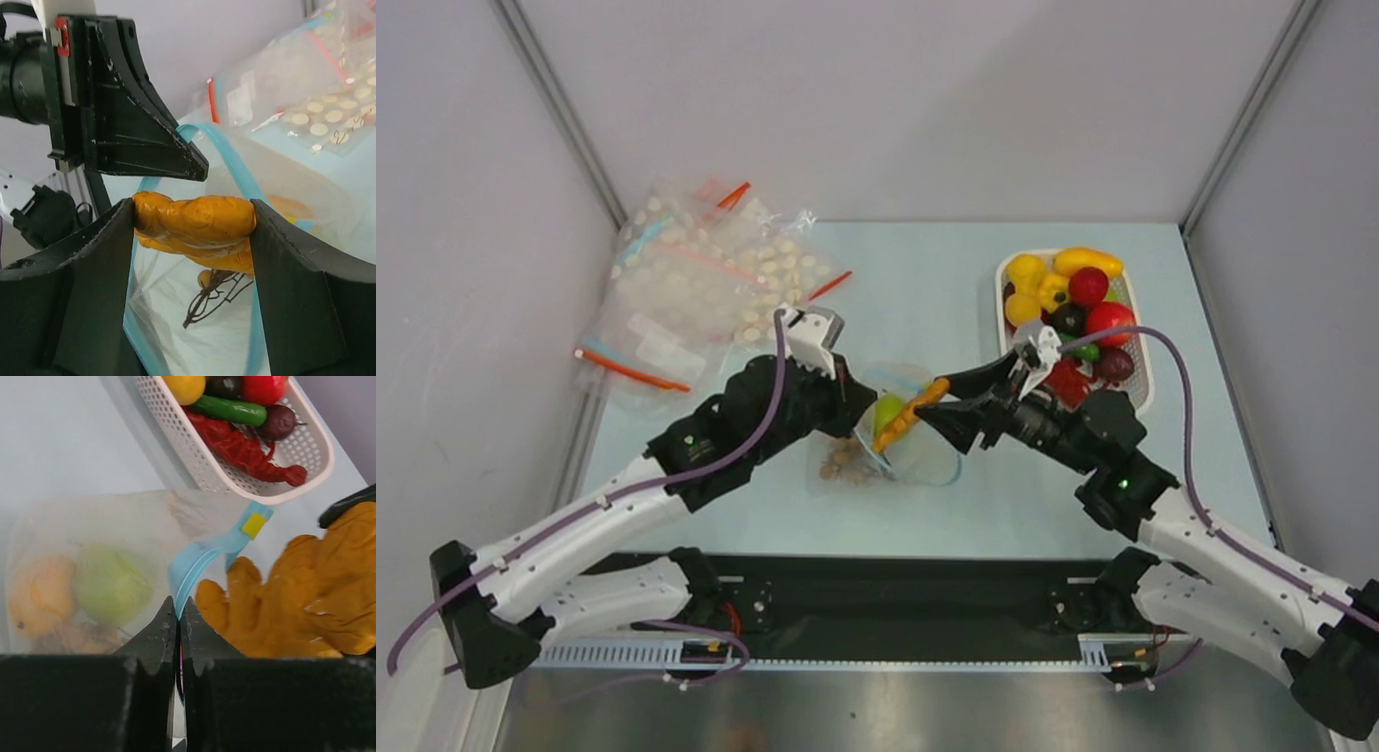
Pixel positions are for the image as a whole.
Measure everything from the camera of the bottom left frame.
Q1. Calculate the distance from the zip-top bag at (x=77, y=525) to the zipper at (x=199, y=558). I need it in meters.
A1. Roughly 0.27 m in a straight line.

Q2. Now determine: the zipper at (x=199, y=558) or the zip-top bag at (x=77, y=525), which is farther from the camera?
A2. The zip-top bag is further.

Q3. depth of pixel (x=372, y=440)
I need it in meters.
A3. About 0.64 m.

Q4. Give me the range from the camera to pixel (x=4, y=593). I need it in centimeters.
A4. It's 33 cm away.

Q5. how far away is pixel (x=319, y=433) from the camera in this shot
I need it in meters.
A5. The camera is 0.49 m from pixel (x=319, y=433).

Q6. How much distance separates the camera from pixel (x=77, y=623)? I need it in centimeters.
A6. About 31 cm from the camera.

